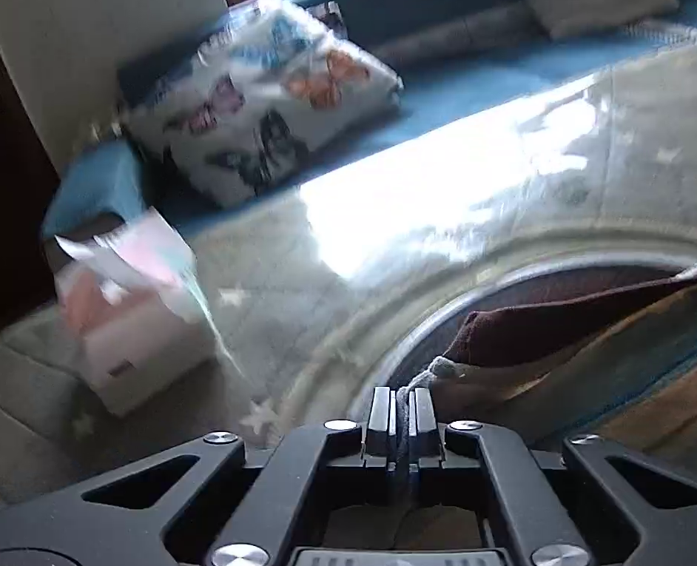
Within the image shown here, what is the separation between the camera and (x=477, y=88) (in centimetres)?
143.8

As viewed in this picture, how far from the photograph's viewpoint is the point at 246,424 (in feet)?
0.926

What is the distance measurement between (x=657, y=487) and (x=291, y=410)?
224mm

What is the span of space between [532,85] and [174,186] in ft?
3.265

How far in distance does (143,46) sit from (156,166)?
551 millimetres

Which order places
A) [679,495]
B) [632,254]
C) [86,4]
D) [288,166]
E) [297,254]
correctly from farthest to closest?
[86,4]
[288,166]
[297,254]
[632,254]
[679,495]

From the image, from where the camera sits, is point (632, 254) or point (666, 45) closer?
point (632, 254)

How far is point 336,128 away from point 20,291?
147.6cm

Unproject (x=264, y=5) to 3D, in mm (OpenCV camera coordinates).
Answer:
(-269, -831, 1494)

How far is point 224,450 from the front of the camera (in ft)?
0.305

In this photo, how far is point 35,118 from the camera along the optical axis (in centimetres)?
161.0

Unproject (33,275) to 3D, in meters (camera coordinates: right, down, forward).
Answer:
(-1.252, -0.021, 1.918)

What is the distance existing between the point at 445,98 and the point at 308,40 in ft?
1.357

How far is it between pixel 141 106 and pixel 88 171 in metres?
0.293

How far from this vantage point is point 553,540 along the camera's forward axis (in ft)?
0.206

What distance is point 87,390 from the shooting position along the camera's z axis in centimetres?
34.6

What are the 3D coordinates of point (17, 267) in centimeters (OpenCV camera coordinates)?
(-131.7, -5.2, 188.9)

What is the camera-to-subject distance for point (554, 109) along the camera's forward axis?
1.517ft

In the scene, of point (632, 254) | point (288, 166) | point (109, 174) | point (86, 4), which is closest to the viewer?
point (632, 254)

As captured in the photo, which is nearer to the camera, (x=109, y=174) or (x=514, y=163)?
(x=514, y=163)

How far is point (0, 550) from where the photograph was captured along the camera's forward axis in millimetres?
56

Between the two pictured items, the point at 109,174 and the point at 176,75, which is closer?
the point at 109,174

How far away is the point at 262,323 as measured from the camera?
34.5cm
